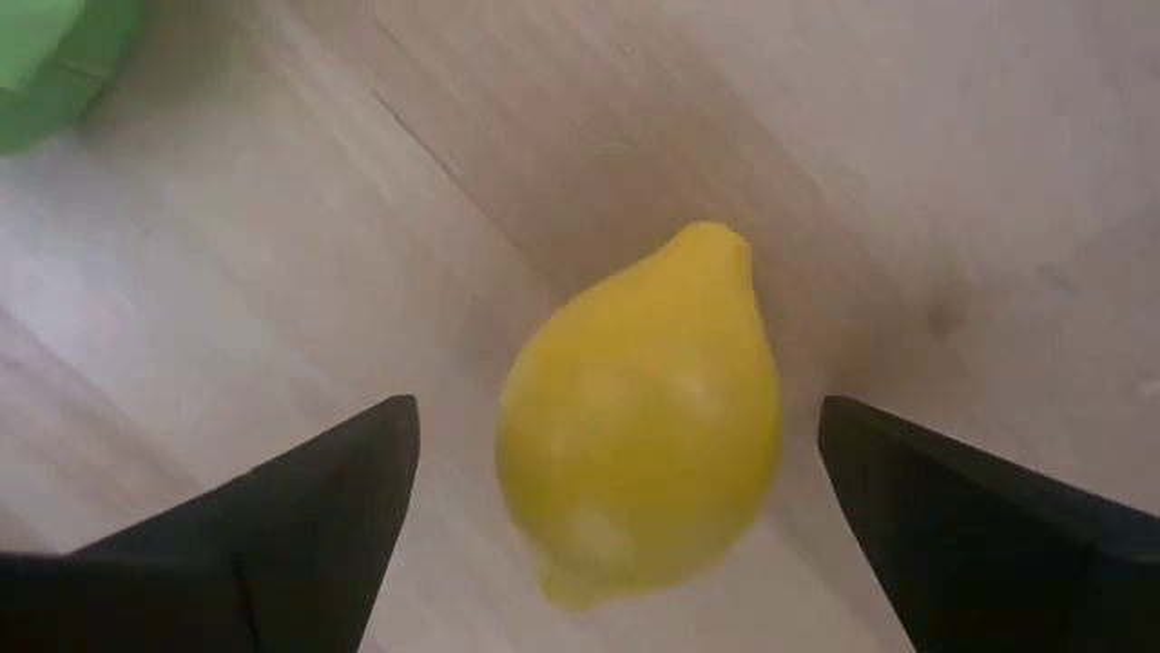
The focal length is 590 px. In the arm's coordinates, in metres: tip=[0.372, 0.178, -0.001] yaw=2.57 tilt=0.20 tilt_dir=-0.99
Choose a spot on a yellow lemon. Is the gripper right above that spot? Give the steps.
Yellow lemon: pixel (638, 409)
Where the gripper would land: (638, 427)
Gap right in the image ≈ 0.002 m
Gap up in the image ≈ 0.016 m
Image right, in the arm's axes = (cos(yaw), sin(yaw)) = (cos(2.57), sin(2.57)) = (-0.841, 0.541)
Image up, in the arm's axes = (-sin(yaw), cos(yaw)) = (-0.541, -0.841)
Move = gap right × image right + gap up × image up = 0.002 × (-0.841, 0.541) + 0.016 × (-0.541, -0.841) = (-0.010, -0.012) m
New position = tip + move = (0.372, 0.178) + (-0.010, -0.012) = (0.362, 0.166) m
Distance to move = √((-0.010)² + (-0.012)²) = 0.016 m
Lined up (within 0.02 m)? 0.016 < 0.02, so yes
